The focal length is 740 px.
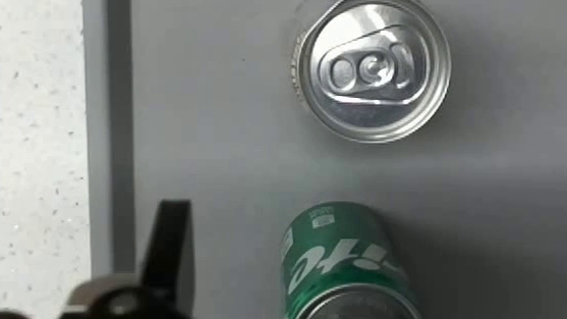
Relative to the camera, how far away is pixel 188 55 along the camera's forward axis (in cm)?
36.3

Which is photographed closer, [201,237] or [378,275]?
[378,275]

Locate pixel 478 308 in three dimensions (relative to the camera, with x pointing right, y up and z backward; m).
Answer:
(0.102, -0.078, -0.397)

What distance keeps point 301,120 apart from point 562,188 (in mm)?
136

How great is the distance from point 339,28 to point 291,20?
10.5cm

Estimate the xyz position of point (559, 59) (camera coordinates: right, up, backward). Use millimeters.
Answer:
(134, 49, -367)

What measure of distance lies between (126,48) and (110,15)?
1.9 cm

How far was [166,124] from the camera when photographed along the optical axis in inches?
14.59

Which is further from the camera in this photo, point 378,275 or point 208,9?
point 208,9

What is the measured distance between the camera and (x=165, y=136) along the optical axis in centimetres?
37.2

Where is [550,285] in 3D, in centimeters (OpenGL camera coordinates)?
(13.8, -6.6, -39.5)

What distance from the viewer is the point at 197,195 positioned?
1.246 ft

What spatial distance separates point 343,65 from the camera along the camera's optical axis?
261mm

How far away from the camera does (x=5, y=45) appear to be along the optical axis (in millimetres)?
362

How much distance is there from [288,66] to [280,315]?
0.433ft

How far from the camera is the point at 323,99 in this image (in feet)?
0.866

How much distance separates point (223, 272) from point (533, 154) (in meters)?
0.169

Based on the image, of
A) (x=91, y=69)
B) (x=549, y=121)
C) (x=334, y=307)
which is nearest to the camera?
(x=334, y=307)

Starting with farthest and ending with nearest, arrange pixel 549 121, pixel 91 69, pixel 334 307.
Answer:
pixel 549 121 → pixel 91 69 → pixel 334 307

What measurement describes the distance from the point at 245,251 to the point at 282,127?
6.8cm

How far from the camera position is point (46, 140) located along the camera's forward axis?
14.72 inches

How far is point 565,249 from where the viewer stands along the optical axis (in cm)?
39.0

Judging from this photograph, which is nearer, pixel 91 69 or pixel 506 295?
pixel 91 69
